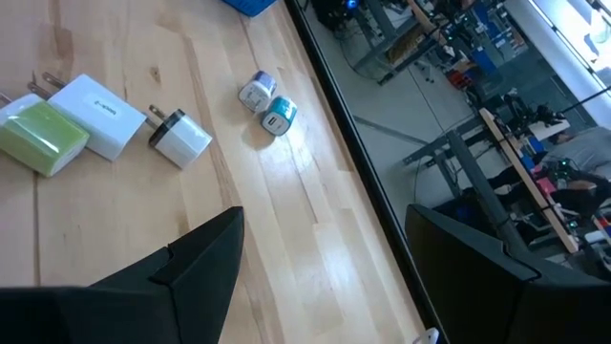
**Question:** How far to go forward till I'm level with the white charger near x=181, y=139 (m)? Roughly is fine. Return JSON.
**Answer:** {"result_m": 0.12}

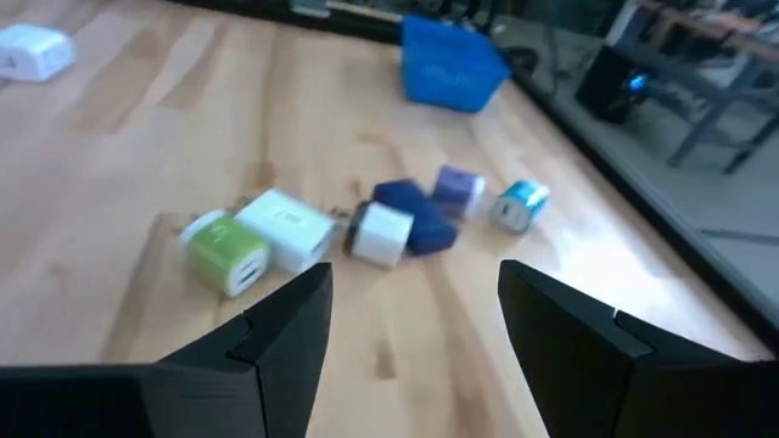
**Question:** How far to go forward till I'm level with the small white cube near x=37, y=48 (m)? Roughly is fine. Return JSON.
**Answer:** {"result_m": 0.23}

